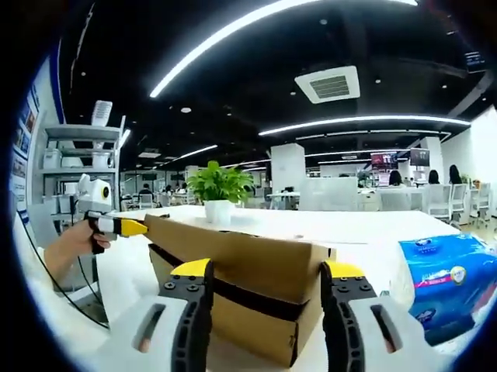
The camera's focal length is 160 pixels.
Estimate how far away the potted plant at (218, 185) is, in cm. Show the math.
Physical size ≈ 27.3 cm
Opposite edges: (205, 214), (226, 168)
Apparent size = √((226 − 205)² + (214 − 168)²) = 51 px
Distance from the camera = focal length × physical size ÷ apparent size = 160 × 27.3 ÷ 51 = 85.6 cm
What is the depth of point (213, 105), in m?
2.895
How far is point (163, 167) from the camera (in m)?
5.055
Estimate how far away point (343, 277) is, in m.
0.076
